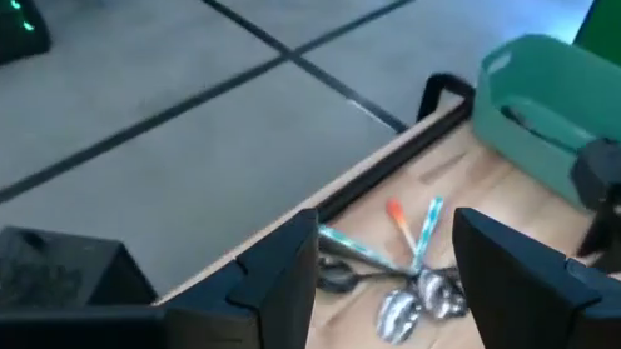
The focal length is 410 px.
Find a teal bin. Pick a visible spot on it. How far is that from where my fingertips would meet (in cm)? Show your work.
Where the fingertips would meet: at (387, 227), depth ≈ 11.0 cm
Teal bin: at (577, 98), depth ≈ 65.0 cm
Forward = object depth - fingertip depth = 65.0 - 11.0 = 54.0 cm
Right of the fingertips ≈ 35.8 cm
Down from the fingertips ≈ -11.4 cm
Total distance = √(forward² + right² + down²) = √(54.0² + 35.8² + (-11.4)²) = 65.8 cm
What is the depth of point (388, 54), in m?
2.34
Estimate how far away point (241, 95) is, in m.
2.02
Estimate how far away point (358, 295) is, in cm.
45.9
